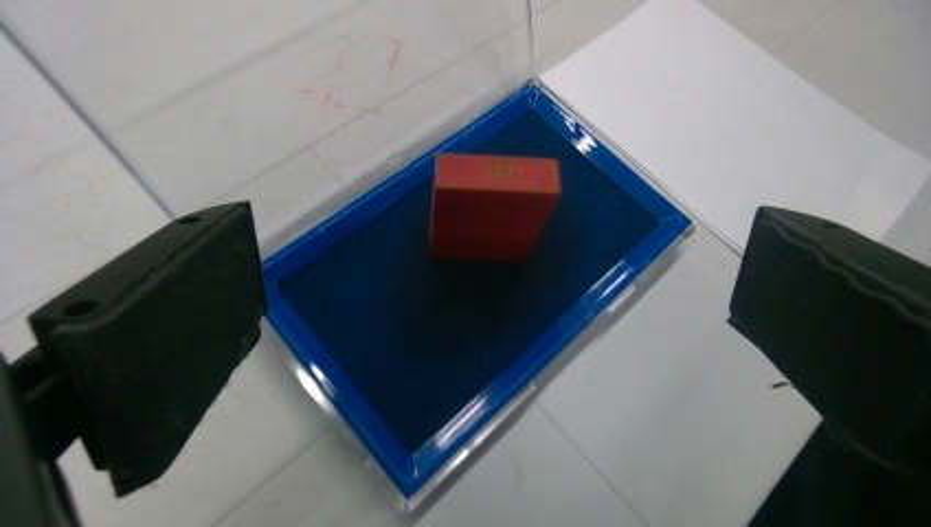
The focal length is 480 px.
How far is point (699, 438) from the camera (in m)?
0.155
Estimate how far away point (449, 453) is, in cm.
13.3
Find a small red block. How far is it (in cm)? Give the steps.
Location: (495, 203)
Endpoints: (431, 207), (554, 207)
Apparent size = 554 - 431 = 123 px
True size: about 3.3 cm
Depth = focal length * true size / apparent size = 480 * 3.3 / 123 = 12.9 cm
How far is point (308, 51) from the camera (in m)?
0.207
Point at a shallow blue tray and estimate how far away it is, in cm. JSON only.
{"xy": [332, 319], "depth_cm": 14.6}
